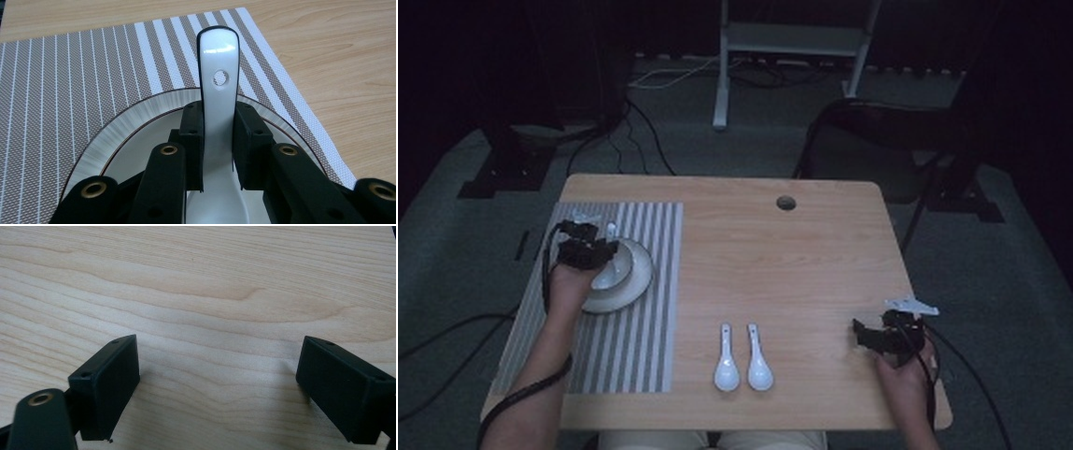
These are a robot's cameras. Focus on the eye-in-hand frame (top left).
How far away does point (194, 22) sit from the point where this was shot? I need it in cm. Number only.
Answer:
26
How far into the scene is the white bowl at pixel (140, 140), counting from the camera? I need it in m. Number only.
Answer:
0.15
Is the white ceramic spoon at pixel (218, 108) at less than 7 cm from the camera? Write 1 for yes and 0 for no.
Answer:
0
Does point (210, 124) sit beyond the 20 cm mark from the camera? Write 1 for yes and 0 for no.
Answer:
0
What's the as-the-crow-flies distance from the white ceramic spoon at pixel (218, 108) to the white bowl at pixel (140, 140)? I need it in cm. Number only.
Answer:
8
